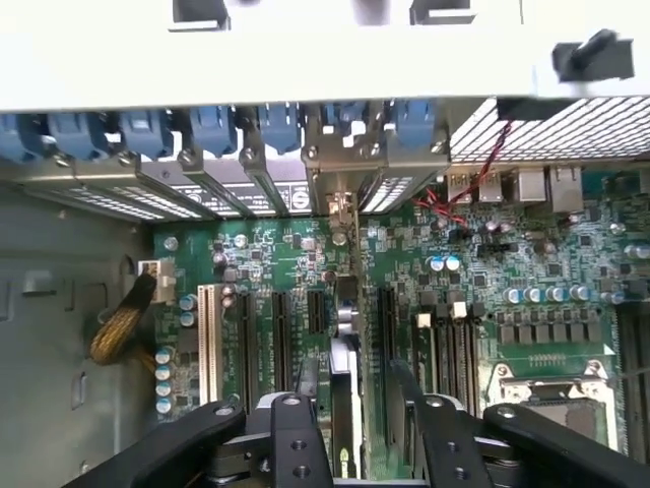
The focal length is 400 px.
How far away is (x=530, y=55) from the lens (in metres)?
0.09

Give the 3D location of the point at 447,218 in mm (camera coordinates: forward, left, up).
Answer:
(237, -73, 18)

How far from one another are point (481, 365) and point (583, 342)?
0.204 feet

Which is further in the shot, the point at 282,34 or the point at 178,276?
the point at 178,276

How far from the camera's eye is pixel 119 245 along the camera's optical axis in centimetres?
21.2

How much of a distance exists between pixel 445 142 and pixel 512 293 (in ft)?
0.46

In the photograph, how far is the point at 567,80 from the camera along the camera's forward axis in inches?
3.61

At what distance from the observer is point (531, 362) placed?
23.4cm

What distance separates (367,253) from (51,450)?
17.4 centimetres

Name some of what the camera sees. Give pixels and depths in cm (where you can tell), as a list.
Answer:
- gpu [345, 376]
- blue latches [212, 127]: 11.7 cm
- CPU socket [553, 390]: 23.2 cm

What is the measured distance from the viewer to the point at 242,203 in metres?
0.20

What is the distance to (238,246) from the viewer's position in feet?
0.78

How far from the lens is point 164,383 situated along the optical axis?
0.23 m

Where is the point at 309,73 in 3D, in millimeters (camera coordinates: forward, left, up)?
(89, 3, 39)

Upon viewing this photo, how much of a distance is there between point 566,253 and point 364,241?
0.402 ft

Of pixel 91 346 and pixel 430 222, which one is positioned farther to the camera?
pixel 430 222

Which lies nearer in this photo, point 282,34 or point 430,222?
point 282,34

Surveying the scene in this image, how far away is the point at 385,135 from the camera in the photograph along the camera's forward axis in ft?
0.43
